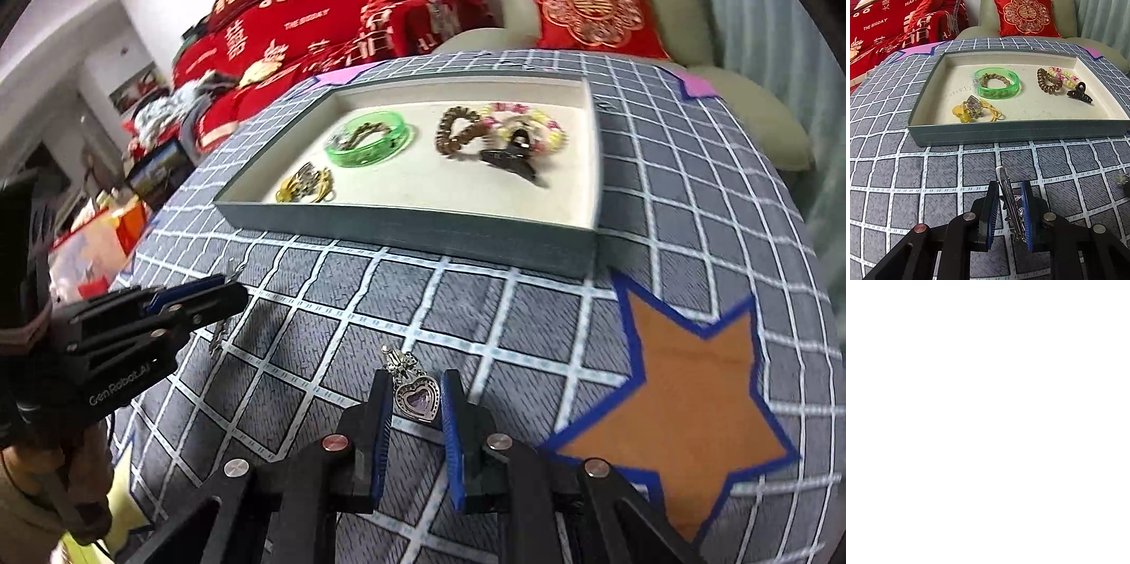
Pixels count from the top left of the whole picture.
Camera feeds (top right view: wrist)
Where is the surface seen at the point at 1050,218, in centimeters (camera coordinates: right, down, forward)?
(3.0, 4.1, 7.2)

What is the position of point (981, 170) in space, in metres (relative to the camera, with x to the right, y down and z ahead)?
(-0.009, 0.030, 0.160)

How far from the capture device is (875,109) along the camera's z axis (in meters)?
0.238

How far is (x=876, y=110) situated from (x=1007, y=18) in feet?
3.129

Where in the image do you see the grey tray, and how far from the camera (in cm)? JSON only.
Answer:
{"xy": [1021, 130], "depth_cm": 16.3}

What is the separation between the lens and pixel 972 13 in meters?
1.185

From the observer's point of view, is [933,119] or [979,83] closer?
[933,119]

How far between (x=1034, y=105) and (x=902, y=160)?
0.187m

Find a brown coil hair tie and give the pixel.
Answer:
(1048,81)

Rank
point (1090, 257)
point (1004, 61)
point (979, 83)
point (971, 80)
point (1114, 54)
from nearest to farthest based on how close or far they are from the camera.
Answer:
point (1090, 257) → point (979, 83) → point (971, 80) → point (1004, 61) → point (1114, 54)

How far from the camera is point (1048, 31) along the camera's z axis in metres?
0.822

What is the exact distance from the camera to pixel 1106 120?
155mm

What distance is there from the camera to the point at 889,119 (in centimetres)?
21.6

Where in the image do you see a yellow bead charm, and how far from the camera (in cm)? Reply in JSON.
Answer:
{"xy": [969, 111], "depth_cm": 20.3}

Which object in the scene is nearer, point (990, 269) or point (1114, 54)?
point (990, 269)

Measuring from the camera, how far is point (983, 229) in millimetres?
73

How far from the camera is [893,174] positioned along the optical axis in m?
0.158

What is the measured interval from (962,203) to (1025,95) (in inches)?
6.93

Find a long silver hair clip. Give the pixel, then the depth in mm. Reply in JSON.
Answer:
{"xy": [1010, 200], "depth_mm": 116}

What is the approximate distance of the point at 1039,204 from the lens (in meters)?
0.090

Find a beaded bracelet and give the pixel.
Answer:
[1063,75]

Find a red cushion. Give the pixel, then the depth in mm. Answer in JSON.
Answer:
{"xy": [1025, 16], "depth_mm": 789}

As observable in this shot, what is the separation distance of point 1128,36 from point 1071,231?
1151mm
